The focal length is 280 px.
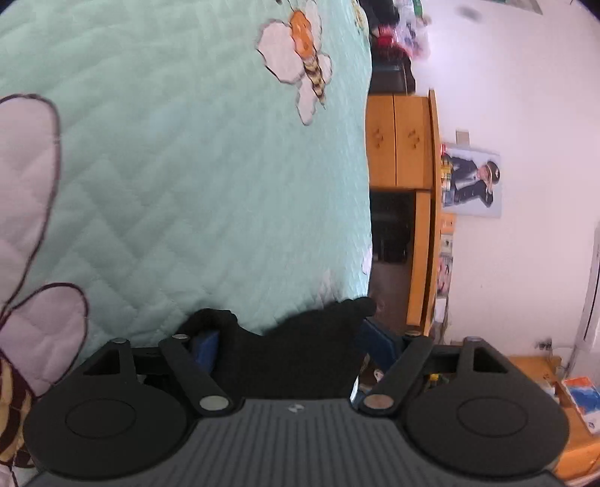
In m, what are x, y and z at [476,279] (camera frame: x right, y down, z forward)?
(1.073, 0.144, 1.405)

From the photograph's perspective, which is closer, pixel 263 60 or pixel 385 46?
pixel 263 60

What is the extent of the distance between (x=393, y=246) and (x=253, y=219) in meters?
1.286

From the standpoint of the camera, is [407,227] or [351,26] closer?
[351,26]

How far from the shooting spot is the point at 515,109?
1.106 metres

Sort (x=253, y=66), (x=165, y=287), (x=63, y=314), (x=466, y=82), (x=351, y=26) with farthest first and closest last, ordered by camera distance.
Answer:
(x=466, y=82) → (x=351, y=26) → (x=253, y=66) → (x=165, y=287) → (x=63, y=314)

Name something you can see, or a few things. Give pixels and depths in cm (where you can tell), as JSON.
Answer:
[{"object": "poster", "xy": [472, 179], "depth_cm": 130.6}, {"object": "black garment", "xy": [300, 359]}, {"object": "orange wooden cabinet", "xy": [396, 141], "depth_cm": 103.2}, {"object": "bee-print quilt", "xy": [188, 169], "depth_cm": 11.3}]

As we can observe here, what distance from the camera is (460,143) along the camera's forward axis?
1.283 meters

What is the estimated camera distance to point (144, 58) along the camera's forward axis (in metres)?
0.077

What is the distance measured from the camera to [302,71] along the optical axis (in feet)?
0.689

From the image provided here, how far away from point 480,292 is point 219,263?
172.2cm

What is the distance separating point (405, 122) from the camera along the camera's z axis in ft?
3.272

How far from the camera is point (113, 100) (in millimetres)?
70

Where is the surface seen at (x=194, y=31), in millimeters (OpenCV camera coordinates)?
(-49, -109, 97)

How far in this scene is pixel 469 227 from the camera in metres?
1.382

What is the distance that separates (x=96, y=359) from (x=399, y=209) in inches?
51.65

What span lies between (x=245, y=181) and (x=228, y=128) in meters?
0.033

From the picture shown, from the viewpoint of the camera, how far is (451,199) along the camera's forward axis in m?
1.383
